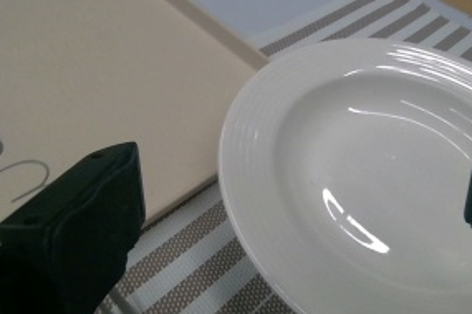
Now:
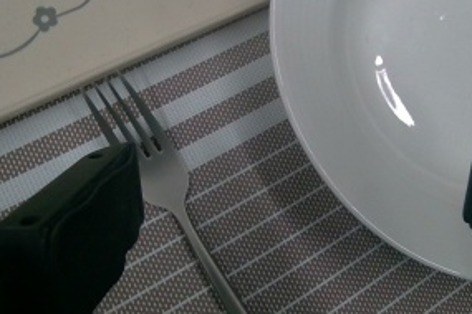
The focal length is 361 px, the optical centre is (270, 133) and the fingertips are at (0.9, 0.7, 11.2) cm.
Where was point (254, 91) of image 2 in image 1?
[221, 255]
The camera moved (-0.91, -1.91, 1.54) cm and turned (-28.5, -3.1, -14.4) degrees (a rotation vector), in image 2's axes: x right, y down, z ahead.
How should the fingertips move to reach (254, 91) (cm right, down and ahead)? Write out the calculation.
Same point in image 1: (221, 255)
Lens distortion: small
With the camera's turn undone = (221, 255) rotated by (28.5, 3.1, 14.4) degrees = (237, 59)
Disparity in y = 59 - 91 = -32 px
Pixels from centre = 59 - 133 = -74 px
Depth = (focal length · move down - pixels from centre · move ahead) / disparity = (361 · (-1.91) - (-74) · 1.54) / (-32) = (-689.51 - (-113.96)) / (-32) = -575.55 / (-32) = 18.0 cm
Right of the camera = (x - centre x) · depth / focal length = (254 - 270) · 18.0 / 361 = -0.8 cm
Down from the camera = (y - centre y) · depth / focal length = (91 - 133) · 18.0 / 361 = -2.1 cm
Offset = (right, down, depth) - fingertips = (-0.8, -2.1, 18.0) - (0.9, 0.7, 11.2) = (-1.7, -2.8, 6.8) cm
Would the fingertips close on that exact spot? no
